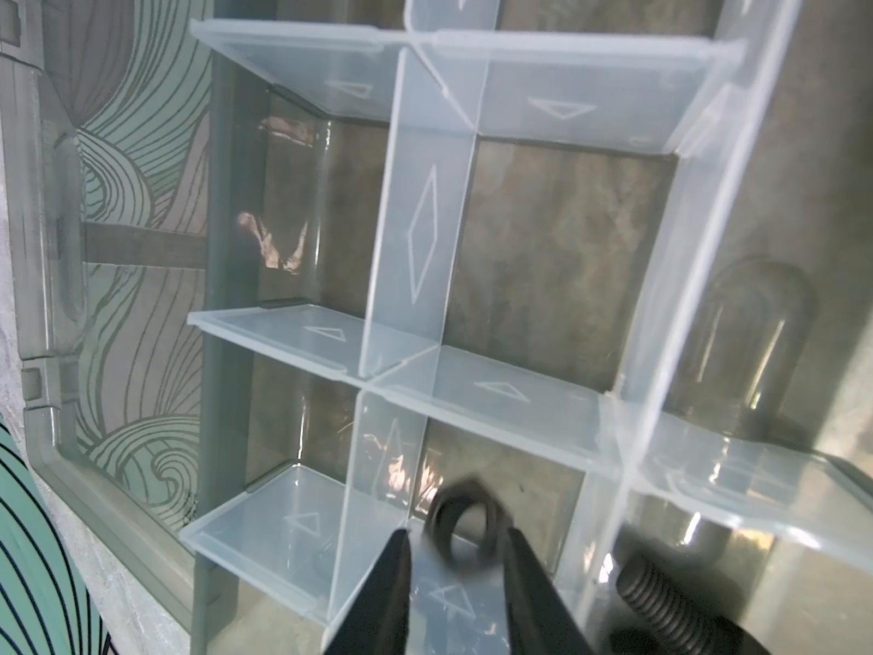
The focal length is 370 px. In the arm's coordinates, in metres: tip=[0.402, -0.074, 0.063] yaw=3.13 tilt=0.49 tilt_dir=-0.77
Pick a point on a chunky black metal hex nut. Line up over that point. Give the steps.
Chunky black metal hex nut: pixel (465, 494)
Going straight down, the gripper lands at: (506, 453)
Gap right in the picture ≈ -0.017 m
Gap up in the picture ≈ -0.018 m
Picture right, in the arm's axes = (cos(yaw), sin(yaw)) = (cos(3.13), sin(3.13)) = (-1.000, 0.012)
Picture up, in the arm's axes = (-sin(yaw), cos(yaw)) = (-0.012, -1.000)
Move = gap right × picture right + gap up × picture up = -0.017 × (-1.000, 0.012) + (-0.018) × (-0.012, -1.000) = (0.017, 0.018) m
New position = tip + move = (0.402, -0.074) + (0.017, 0.018) = (0.419, -0.056) m
Length of the move = √(0.017² + 0.018²) = 0.025 m
Lined up to begin with (within 0.02 m)? 0.025 ≥ 0.02, so no
